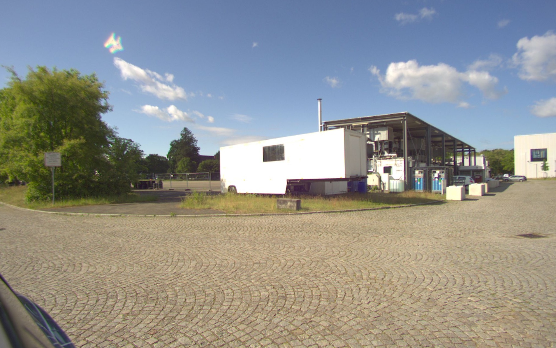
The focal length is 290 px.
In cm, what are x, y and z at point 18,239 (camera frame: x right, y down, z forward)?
(-675, 165, 745)

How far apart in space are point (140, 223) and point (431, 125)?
30.7m

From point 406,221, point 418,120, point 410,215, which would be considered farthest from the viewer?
point 418,120

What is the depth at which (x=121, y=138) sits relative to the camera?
2006 centimetres

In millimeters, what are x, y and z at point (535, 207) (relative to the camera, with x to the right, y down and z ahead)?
(13192, 1648, 15084)

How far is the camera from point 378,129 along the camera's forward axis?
1090 inches

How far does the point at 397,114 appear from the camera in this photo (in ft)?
85.5

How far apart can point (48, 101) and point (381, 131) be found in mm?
25710

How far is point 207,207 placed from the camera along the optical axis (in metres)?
14.0

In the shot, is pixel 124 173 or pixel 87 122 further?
pixel 124 173

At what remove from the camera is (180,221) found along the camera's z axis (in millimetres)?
10755

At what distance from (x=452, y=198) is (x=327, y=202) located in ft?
29.1

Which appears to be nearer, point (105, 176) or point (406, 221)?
point (406, 221)

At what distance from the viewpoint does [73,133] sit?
813 inches

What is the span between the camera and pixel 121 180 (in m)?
18.8

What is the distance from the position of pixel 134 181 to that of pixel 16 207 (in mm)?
6344

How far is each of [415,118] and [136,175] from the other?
2478 cm

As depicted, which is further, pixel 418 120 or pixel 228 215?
pixel 418 120

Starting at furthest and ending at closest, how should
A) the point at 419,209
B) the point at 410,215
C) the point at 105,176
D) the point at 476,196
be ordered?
1. the point at 476,196
2. the point at 105,176
3. the point at 419,209
4. the point at 410,215

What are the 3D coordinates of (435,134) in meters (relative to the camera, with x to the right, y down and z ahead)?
(20.83, -5.11, 38.73)

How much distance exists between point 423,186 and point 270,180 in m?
14.8

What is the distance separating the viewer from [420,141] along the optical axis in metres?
36.6

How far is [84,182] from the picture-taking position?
18.2 meters
